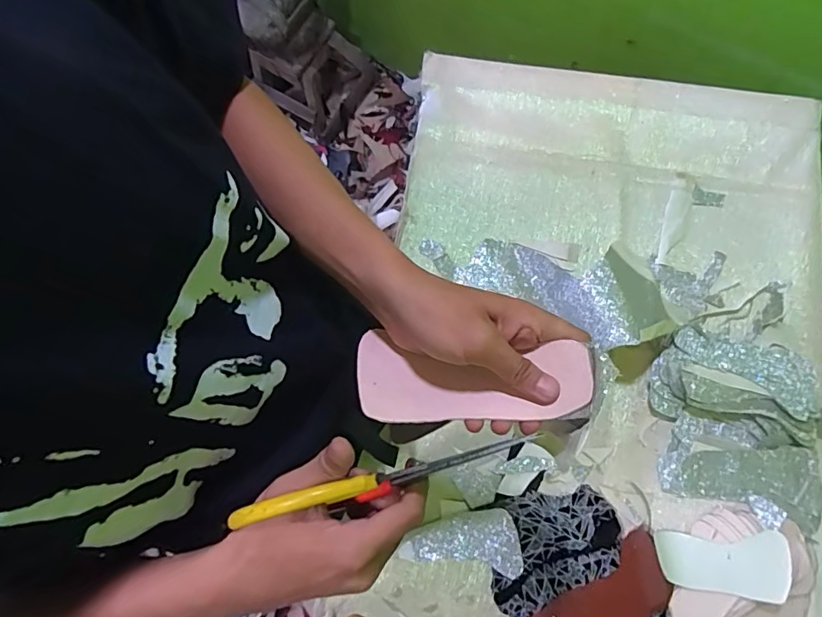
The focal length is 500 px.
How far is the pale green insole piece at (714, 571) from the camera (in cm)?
58.5
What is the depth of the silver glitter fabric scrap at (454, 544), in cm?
61.5
